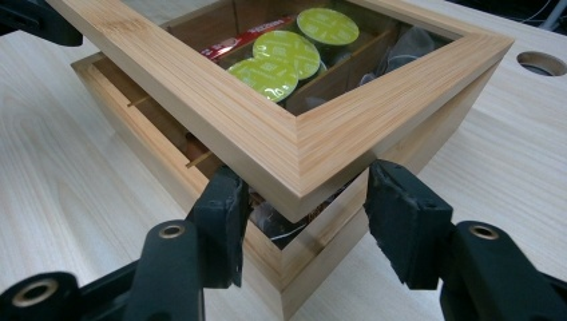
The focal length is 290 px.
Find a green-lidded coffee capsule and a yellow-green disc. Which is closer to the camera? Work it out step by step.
Green-lidded coffee capsule: at (268, 75), depth ≈ 19.0 cm
Yellow-green disc: at (325, 24), depth ≈ 24.2 cm
Comparison: 19.0 < 24.2
Closer to the camera: green-lidded coffee capsule
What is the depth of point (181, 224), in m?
0.07
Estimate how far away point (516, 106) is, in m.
0.29
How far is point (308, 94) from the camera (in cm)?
19.6
